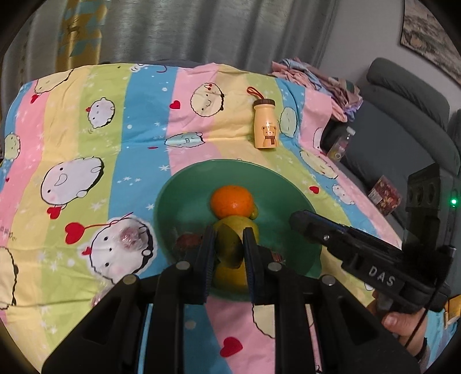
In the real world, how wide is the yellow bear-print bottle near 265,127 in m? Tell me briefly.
Around 0.064 m across.
